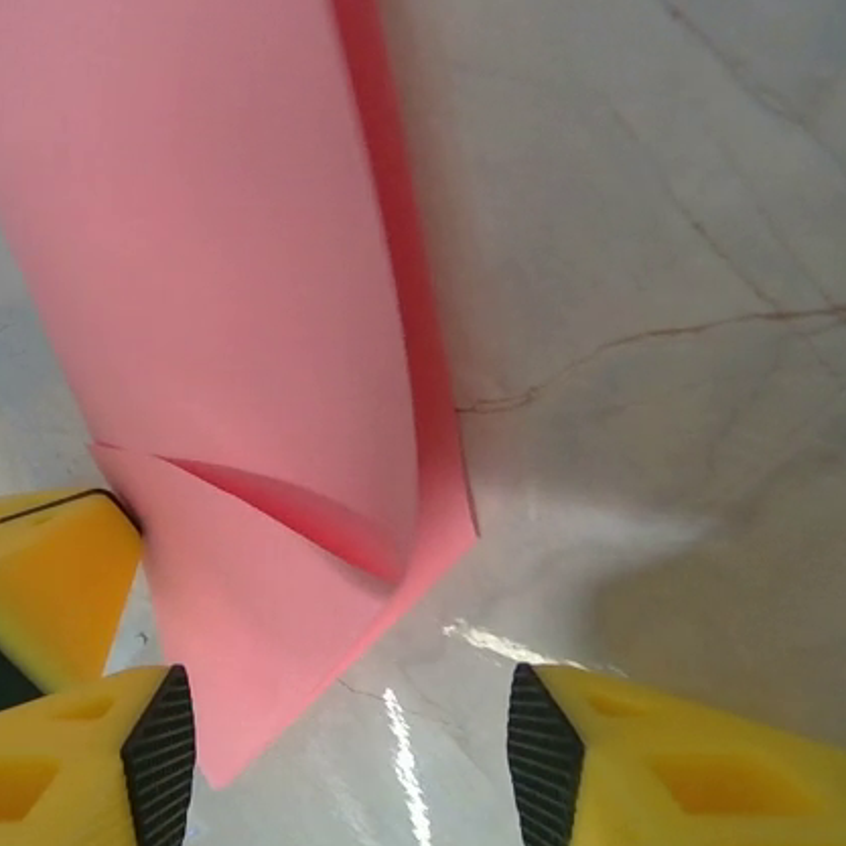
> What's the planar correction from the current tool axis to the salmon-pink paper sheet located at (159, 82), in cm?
2.5 centimetres left / 6.4 centimetres up
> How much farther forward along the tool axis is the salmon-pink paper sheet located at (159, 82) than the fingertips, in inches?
1.7 inches
